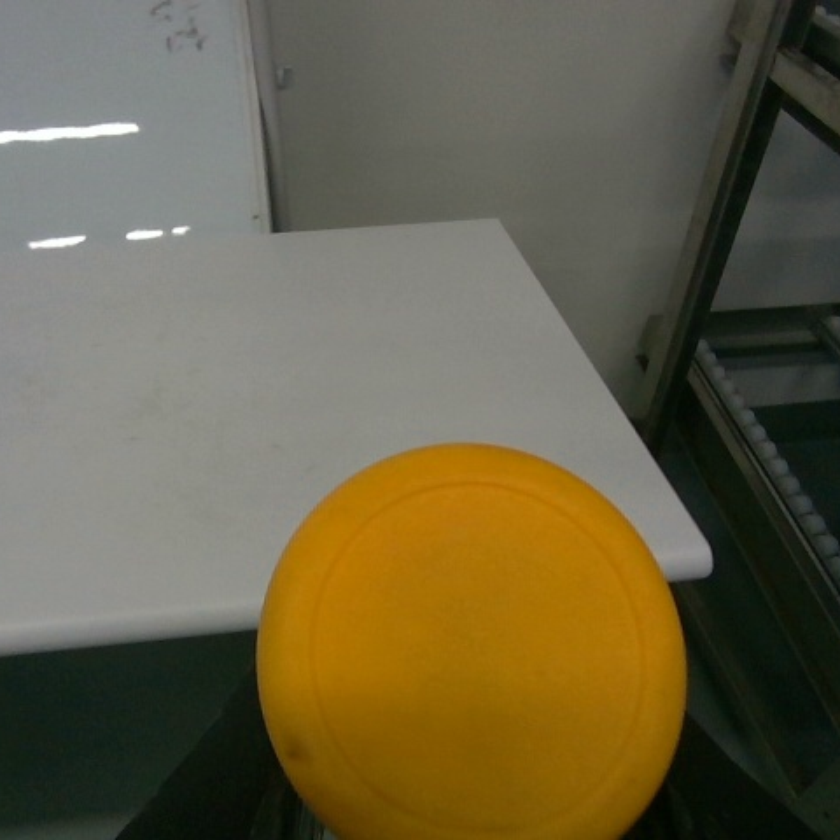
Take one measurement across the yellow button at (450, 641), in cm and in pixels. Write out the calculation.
True span ~ 4.1 cm
Endpoints: (258, 641), (683, 641)
Span in pixels = 683 - 258 = 425 px
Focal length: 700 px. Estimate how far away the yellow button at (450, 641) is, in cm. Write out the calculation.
Distance from the camera = focal length * true span / span in pixels = 700 * 4.1 / 425 = 6.8 cm
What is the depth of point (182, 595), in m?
0.40
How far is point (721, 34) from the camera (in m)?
1.03
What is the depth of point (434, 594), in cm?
6.6
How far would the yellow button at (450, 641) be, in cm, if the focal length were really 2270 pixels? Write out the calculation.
Distance from the camera = focal length * true span / span in pixels = 2270 * 4.1 / 425 = 21.9 cm
